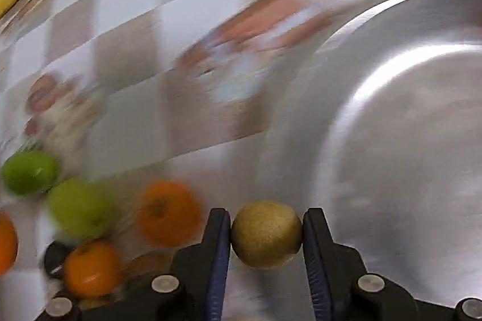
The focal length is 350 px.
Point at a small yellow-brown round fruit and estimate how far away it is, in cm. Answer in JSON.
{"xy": [267, 235], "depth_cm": 11.3}
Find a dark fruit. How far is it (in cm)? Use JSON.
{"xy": [54, 256], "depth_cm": 19.2}
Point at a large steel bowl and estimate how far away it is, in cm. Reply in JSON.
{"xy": [480, 193], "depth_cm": 15.4}
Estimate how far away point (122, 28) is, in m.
0.26
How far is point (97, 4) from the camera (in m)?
0.28
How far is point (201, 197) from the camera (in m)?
0.20
